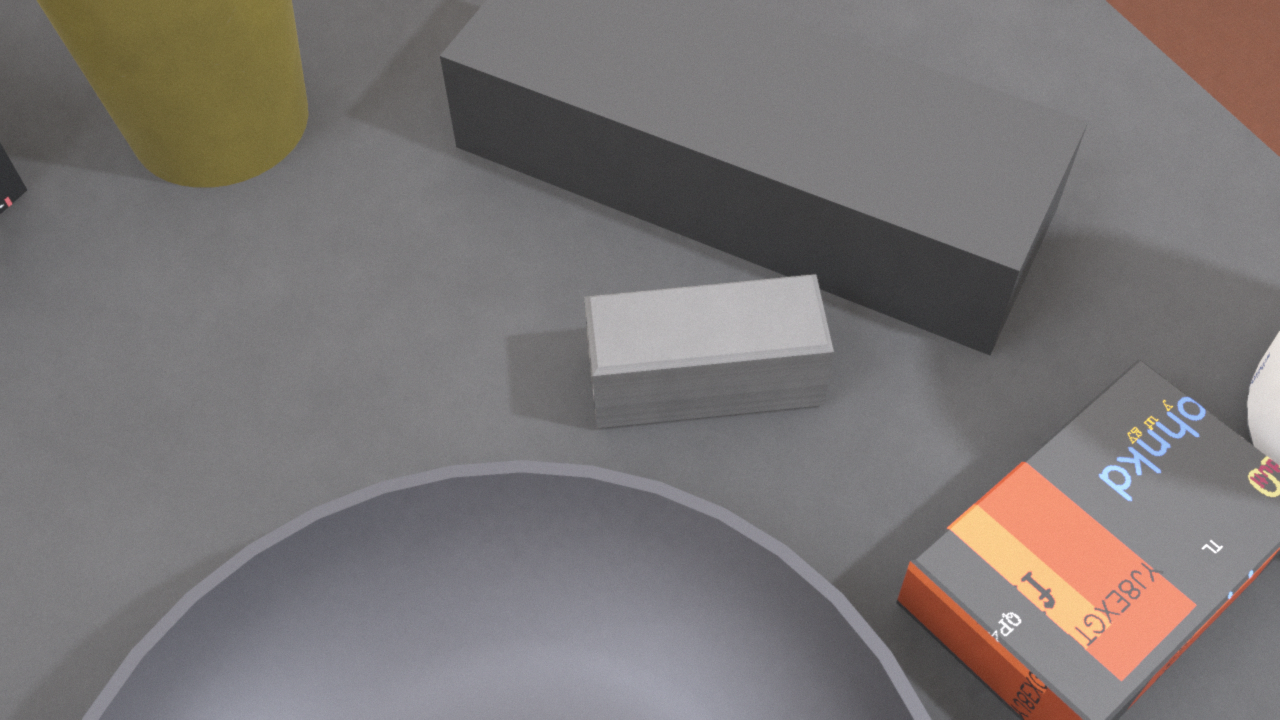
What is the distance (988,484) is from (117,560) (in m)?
0.206

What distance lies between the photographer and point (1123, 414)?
316mm

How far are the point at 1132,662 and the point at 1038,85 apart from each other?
0.189 m

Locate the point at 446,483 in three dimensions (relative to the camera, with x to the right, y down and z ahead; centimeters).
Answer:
(-4.1, 2.6, 29.8)

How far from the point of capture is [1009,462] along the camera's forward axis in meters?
0.336

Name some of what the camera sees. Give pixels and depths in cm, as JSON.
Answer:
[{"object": "block", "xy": [773, 147], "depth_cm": 34.7}]

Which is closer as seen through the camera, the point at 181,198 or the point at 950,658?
the point at 950,658

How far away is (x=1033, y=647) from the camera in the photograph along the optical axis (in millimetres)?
285

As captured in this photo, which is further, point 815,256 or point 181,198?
point 181,198

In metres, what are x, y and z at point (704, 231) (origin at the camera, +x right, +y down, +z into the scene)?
(0.017, -0.034, 0.370)

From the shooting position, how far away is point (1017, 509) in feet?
0.992

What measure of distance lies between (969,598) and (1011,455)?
5.7 cm

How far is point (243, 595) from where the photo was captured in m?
0.288

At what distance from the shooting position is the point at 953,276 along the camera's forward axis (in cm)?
33.7

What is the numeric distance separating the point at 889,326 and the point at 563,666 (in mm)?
124

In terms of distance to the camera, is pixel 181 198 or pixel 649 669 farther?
pixel 181 198

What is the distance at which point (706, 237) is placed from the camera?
0.372 m

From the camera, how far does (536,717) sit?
11.72 inches
